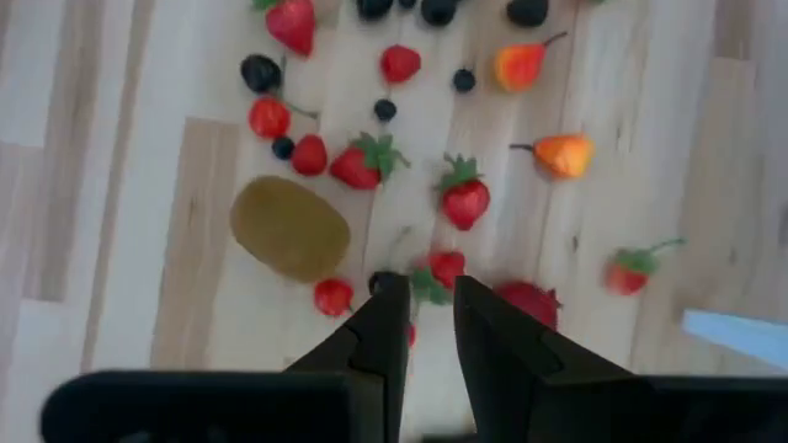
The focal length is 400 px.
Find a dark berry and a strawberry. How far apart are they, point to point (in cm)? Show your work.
Dark berry: at (261, 73), depth ≈ 25.0 cm
Strawberry: at (463, 190), depth ≈ 25.3 cm
Gap in the image plane ≈ 14.6 cm
Depth gap = 25.3 − 25.0 = 0.3 cm
Distance = √(gap in the image plane² + depth gap²) = √(14.6² + 0.3²) = 14.6 cm
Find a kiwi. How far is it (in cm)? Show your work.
Pixel: (291, 229)
Opposite edges: (238, 196), (339, 260)
Span in pixels = √((339 − 238)² + (260 − 196)²) = 120 px
Physical span ≈ 6.7 cm
Distance from the camera = focal length × physical span ÷ span in pixels = 400 × 6.7 ÷ 120 = 22.3 cm
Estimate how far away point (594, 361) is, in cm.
6.3
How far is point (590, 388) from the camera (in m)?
0.045
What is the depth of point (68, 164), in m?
0.262
